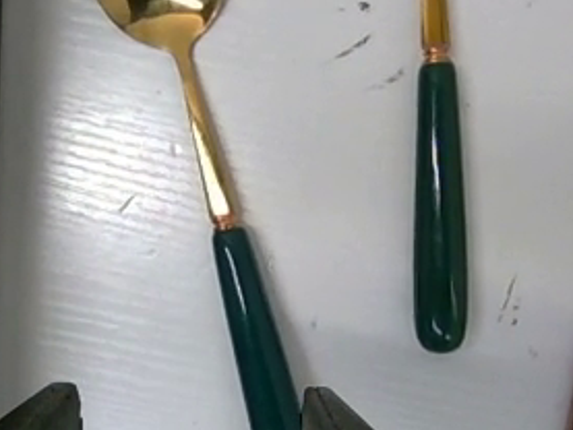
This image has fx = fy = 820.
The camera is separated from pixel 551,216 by 0.24 m.
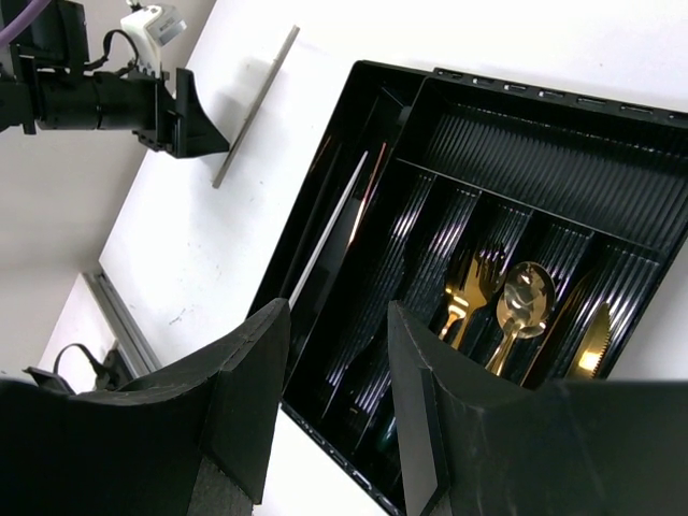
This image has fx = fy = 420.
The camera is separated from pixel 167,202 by 0.64 m.
